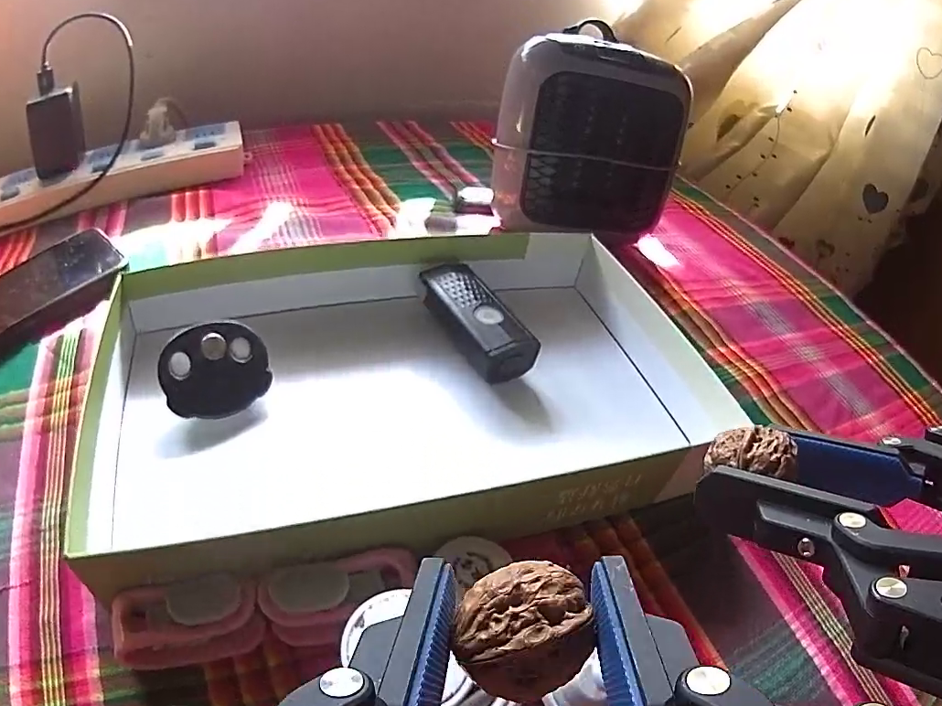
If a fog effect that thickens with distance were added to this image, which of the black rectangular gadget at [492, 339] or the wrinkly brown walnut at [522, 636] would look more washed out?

the black rectangular gadget

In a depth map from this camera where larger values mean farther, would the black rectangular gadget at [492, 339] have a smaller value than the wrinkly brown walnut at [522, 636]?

no

